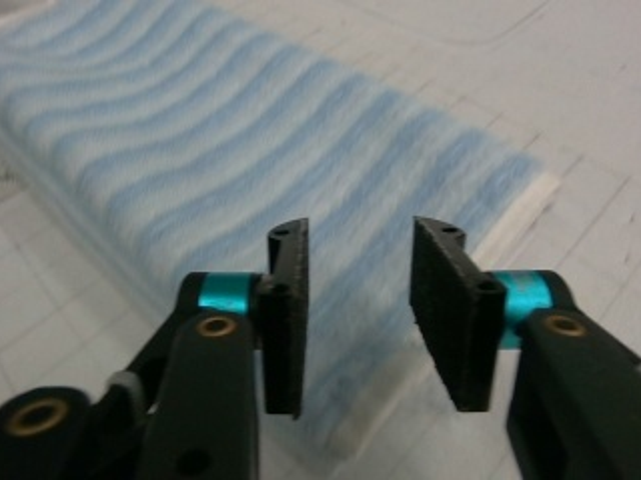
The distance from the camera to point (447, 23) is 0.25 meters.
From the lens, point (551, 67) is about 0.22 meters away.
From the lens, point (241, 39) is about 0.23 meters away.
The z-distance from the camera to point (343, 89) is 0.20 meters.
From the viewpoint of this photo, point (555, 57) is 0.22 meters away.
A string stretched from point (447, 23) to point (631, 71) would measure 0.10 meters.
The picture puts point (631, 71) at a depth of 0.21 meters.
